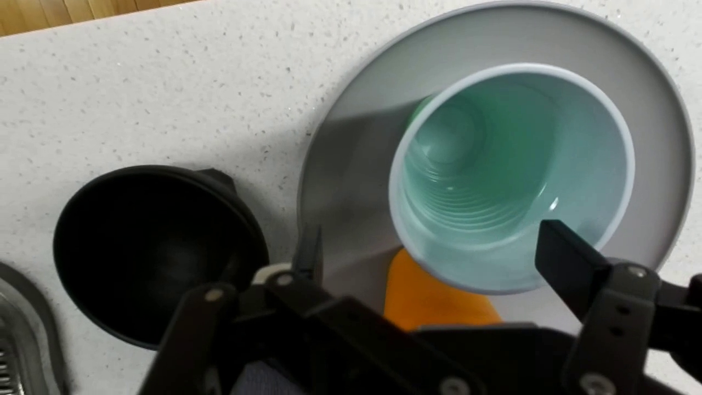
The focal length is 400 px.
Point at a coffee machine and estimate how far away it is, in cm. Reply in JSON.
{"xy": [16, 337], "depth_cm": 27.9}
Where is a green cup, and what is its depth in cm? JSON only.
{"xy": [504, 175], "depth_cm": 22.6}
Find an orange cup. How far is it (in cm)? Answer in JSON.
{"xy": [436, 304], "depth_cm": 21.3}
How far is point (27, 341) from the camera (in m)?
0.283
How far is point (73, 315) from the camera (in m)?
0.318
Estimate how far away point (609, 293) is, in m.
0.096
